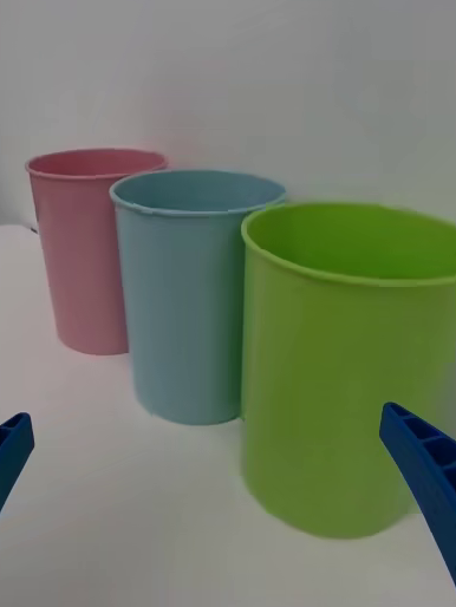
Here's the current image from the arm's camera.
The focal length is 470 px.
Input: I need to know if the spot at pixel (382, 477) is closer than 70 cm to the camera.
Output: yes
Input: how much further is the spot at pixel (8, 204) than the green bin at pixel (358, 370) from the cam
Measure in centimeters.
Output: 70.8 cm behind.
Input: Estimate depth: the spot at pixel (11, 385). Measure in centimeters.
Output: Depth: 51.1 cm.
